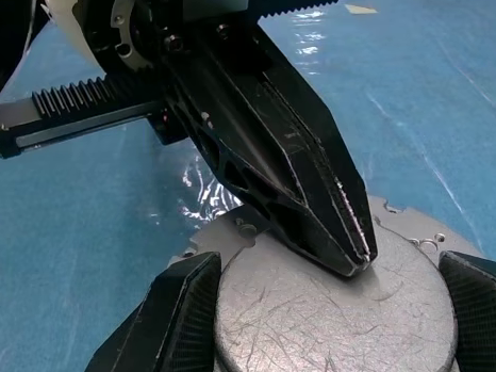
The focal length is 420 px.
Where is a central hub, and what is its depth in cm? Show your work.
Position in the image: (335, 359)
Opposite edges: (218, 349), (456, 331)
Size in pixels = √((456 − 218)² + (349 − 331)²) = 239 px
True size ≈ 4.7 cm
Distance = focal length × true size ÷ size in pixels = 420 × 4.7 ÷ 239 = 8.3 cm
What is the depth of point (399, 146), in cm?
21.2
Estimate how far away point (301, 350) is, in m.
0.081
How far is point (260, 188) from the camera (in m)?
0.097
